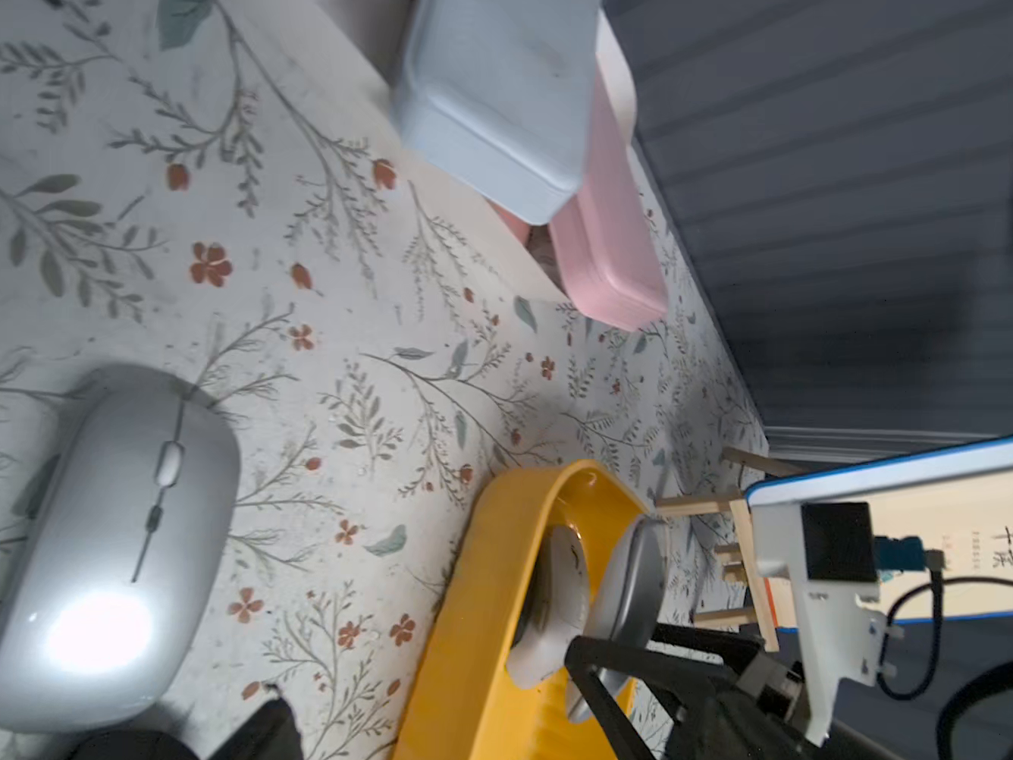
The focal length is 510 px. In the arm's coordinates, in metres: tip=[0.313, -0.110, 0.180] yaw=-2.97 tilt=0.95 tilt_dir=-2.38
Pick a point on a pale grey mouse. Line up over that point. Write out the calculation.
Pale grey mouse: at (106, 600)
Where the gripper would land: (201, 582)
Offset right in the picture ≈ -0.028 m
Offset up in the picture ≈ 0.000 m
Picture right, in the arm's axes = (cos(yaw), sin(yaw)) = (cos(-2.97), sin(-2.97)) = (-0.985, -0.171)
Picture up, in the arm's axes = (-sin(yaw), cos(yaw)) = (0.171, -0.985)
Move = offset right · picture right + offset up · picture up = -0.028 · (-0.985, -0.171) + 0.000 · (0.171, -0.985) = (0.028, 0.005) m
Target = tip + move = (0.313, -0.110) + (0.028, 0.005) = (0.341, -0.105) m
Length of the move = √(0.028² + 0.005²) = 0.028 m
Lined up to begin with (within 0.02 m)? 0.028 ≥ 0.02, so no
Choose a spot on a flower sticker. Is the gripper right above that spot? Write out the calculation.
Flower sticker: at (212, 268)
Where the gripper would land: (201, 582)
Offset right in the picture ≈ 0.011 m
Offset up in the picture ≈ 0.114 m
Picture right, in the arm's axes = (cos(yaw), sin(yaw)) = (cos(-2.97), sin(-2.97)) = (-0.985, -0.171)
Picture up, in the arm's axes = (-sin(yaw), cos(yaw)) = (0.171, -0.985)
Move = offset right · picture right + offset up · picture up = 0.011 · (-0.985, -0.171) + 0.114 · (0.171, -0.985) = (0.009, -0.114) m
Target = tip + move = (0.313, -0.110) + (0.009, -0.114) = (0.322, -0.224) m
Length of the move = √(0.009² + (-0.114)²) = 0.114 m
Lined up (within 0.02 m)? 0.114 ≥ 0.02, so no
